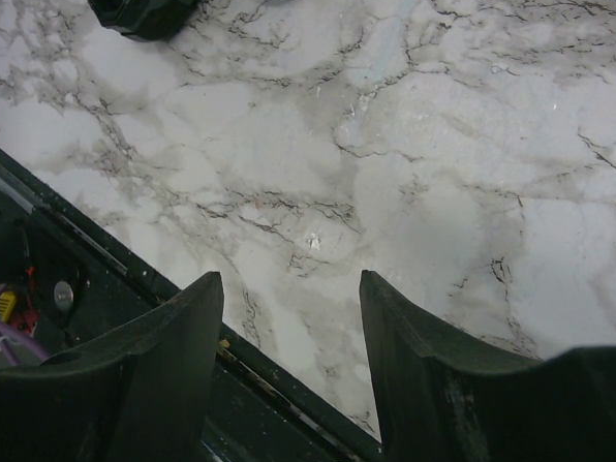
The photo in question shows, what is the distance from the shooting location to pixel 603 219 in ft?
0.603

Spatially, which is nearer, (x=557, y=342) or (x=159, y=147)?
(x=557, y=342)

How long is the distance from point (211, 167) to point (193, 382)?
0.209m

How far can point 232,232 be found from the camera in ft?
0.946

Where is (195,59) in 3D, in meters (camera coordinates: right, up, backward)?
(-0.084, 0.128, -0.301)

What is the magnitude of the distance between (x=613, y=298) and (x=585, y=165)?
0.062 m

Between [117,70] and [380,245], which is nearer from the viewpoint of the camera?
[380,245]

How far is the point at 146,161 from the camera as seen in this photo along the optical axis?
0.330 meters

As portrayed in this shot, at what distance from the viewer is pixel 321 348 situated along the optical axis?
25.6cm

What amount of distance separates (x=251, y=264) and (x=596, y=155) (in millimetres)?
205

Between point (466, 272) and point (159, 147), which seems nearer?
point (466, 272)

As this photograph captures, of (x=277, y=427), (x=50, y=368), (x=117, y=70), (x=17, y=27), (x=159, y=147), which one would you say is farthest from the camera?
(x=17, y=27)

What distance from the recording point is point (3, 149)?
44.0cm

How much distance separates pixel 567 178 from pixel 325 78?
5.71 inches

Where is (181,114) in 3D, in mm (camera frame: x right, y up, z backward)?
(-97, 90, -309)

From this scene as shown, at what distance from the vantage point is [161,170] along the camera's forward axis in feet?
1.053

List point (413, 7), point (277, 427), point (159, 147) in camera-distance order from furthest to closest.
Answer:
point (159, 147), point (277, 427), point (413, 7)

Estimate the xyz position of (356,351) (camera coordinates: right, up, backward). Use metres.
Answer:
(0.029, -0.073, -0.245)

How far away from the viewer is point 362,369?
24.3 centimetres

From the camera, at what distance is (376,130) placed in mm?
235

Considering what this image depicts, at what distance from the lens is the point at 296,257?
0.263m

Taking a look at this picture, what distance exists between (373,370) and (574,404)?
0.092m

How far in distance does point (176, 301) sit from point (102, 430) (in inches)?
2.01
